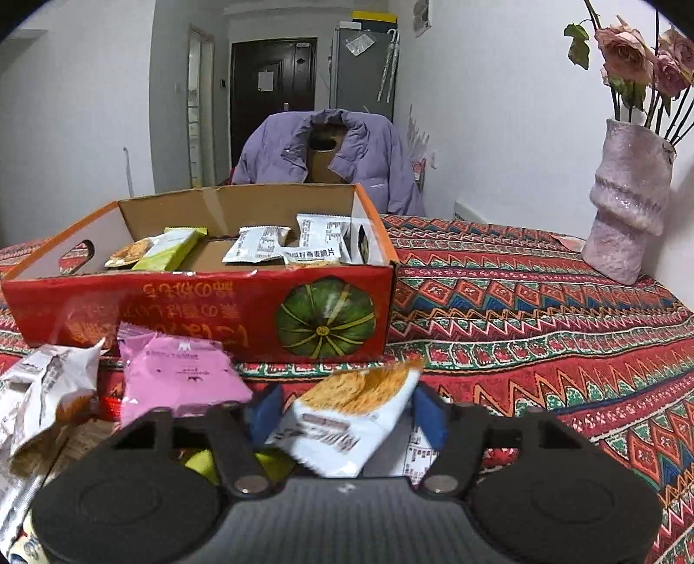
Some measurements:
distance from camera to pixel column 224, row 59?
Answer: Depth: 302.5 cm.
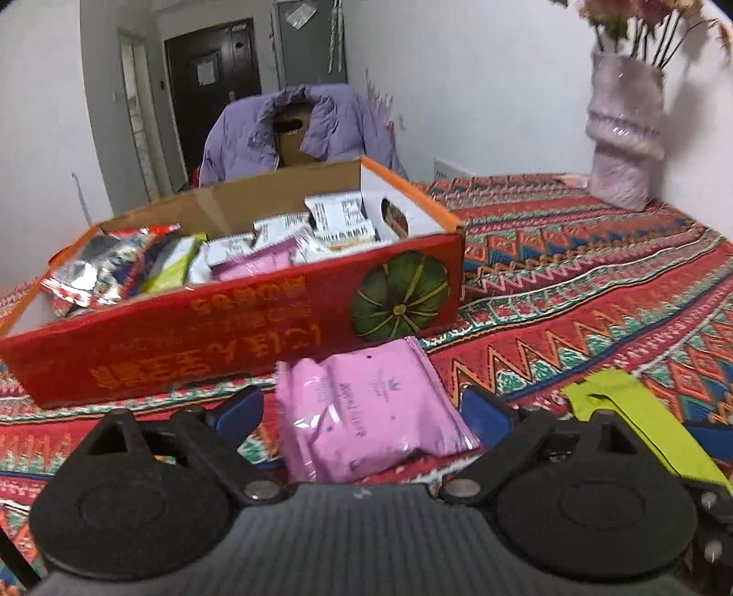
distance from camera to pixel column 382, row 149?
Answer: Depth: 97.6 cm.
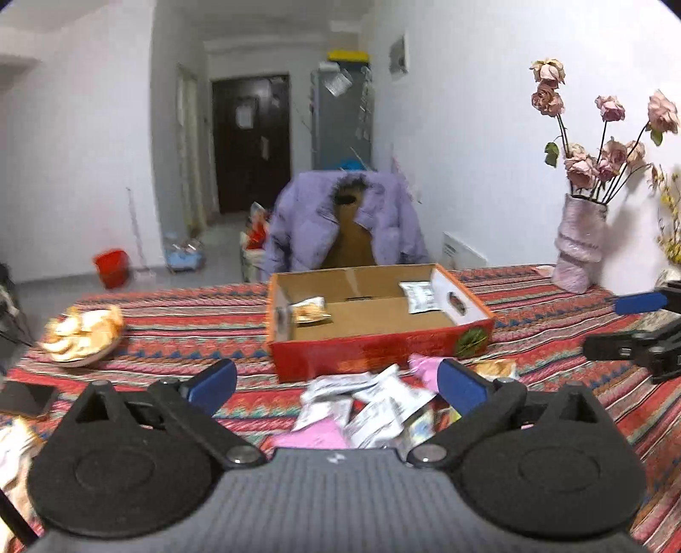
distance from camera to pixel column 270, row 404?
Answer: Depth: 38.0 cm.
